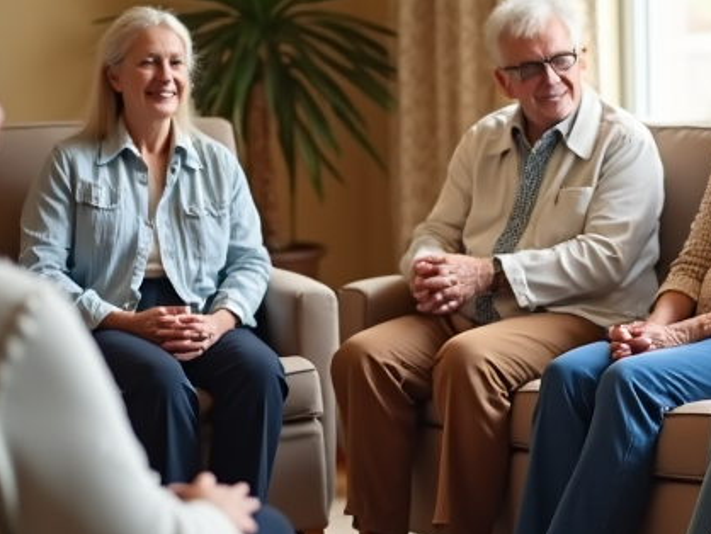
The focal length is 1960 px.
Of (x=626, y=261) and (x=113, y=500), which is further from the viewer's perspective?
(x=626, y=261)

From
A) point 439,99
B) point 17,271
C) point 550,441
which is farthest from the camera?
point 439,99

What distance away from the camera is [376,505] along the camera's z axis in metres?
4.00

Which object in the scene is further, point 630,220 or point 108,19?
point 108,19

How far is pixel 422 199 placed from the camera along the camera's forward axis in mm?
5918

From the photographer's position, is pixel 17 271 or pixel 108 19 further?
pixel 108 19

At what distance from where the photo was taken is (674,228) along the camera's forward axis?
4154mm

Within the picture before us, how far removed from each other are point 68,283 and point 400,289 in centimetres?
71

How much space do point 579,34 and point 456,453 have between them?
3.47ft

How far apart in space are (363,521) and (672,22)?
2.25m

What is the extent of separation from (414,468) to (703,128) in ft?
3.15

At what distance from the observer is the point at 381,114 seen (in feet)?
21.3

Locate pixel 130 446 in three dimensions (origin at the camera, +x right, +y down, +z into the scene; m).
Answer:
(-0.21, 0.17, 1.89)

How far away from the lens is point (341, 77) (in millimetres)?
6487

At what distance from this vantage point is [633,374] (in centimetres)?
349

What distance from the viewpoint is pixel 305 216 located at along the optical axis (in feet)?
21.3

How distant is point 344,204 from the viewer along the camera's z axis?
655 centimetres

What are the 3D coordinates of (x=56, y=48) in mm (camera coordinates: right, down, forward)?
(-897, -659, 6040)

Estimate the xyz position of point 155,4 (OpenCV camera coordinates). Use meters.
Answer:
(-0.62, -0.82, 6.20)

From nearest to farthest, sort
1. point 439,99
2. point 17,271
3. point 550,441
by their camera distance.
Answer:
point 17,271 < point 550,441 < point 439,99

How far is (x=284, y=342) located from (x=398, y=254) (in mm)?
2029

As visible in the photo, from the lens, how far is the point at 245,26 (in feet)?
19.3

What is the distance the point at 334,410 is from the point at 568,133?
788mm
